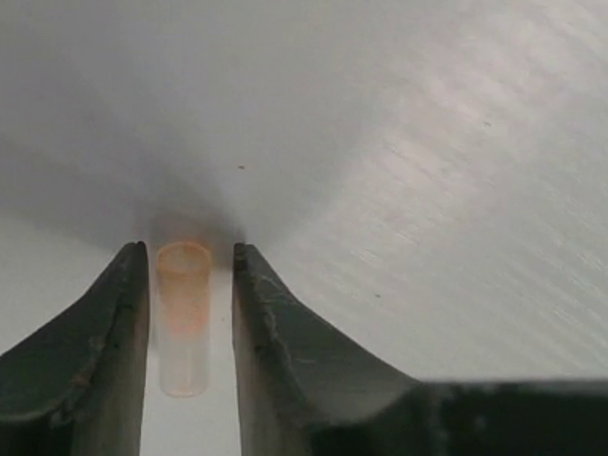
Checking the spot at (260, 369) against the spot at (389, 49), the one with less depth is the spot at (260, 369).
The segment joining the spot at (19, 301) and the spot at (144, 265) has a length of 4.9 cm.
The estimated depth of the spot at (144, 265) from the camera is 13.2 cm.
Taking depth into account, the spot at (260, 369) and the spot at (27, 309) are 9.7 cm apart.
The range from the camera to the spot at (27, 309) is 16.1 cm.
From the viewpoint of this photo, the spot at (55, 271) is 15.4 cm away.
